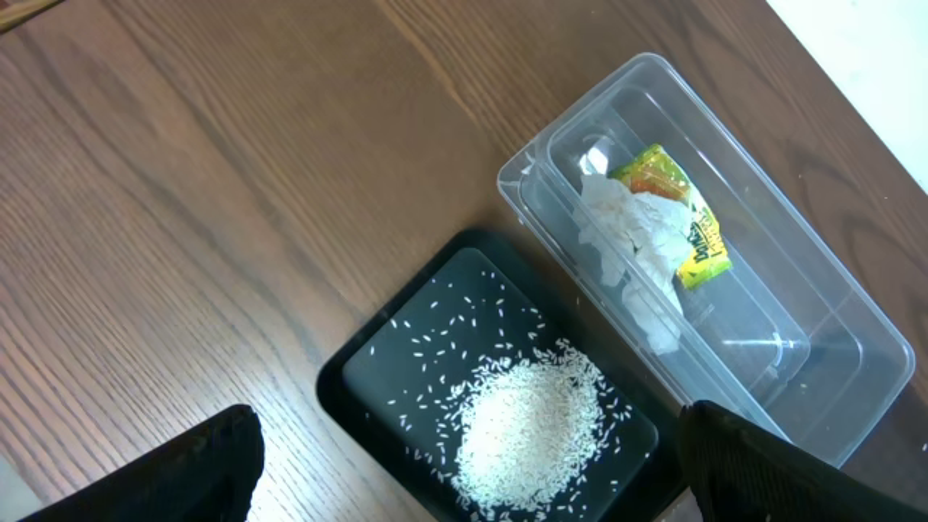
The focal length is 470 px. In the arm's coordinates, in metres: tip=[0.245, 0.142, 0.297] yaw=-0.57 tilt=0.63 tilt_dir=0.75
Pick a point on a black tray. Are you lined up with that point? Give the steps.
Black tray: pixel (371, 376)
Spot straight below the gripper: (399, 356)
Error right in the picture ≈ -0.022 m
Error up in the picture ≈ -0.016 m
Picture right, in the arm's axes = (cos(yaw), sin(yaw)) = (cos(-0.57), sin(-0.57)) = (0.842, -0.540)
Picture up, in the arm's axes = (-sin(yaw), cos(yaw)) = (0.540, 0.842)
Move = error right × picture right + error up × picture up = -0.022 × (0.842, -0.540) + (-0.016) × (0.540, 0.842) = (-0.027, -0.002) m
Goal = tip + move = (0.245, 0.142) + (-0.027, -0.002) = (0.218, 0.140) m
Length of the move = √((-0.027)² + (-0.002)²) = 0.027 m
Lined up (within 0.02 m)? 0.027 ≥ 0.02, so no
